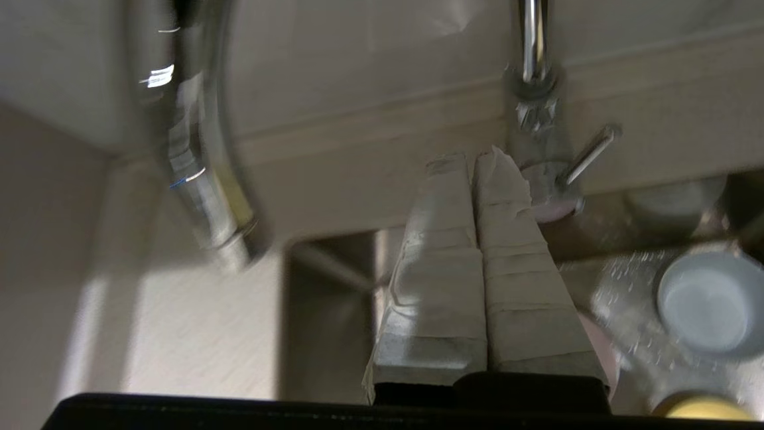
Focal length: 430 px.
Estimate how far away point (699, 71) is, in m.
0.373
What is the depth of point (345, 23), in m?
0.315
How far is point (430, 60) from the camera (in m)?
0.354
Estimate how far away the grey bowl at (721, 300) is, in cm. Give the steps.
Actual size ≈ 12.0 cm
Edge pixels: (715, 356), (728, 250)
Size in the image = sqrt((728 - 715)^2 + (356 - 250)^2) = 107 px
Depth = focal length * actual size / size in the image = 430 * 12.0 / 107 = 48.2 cm
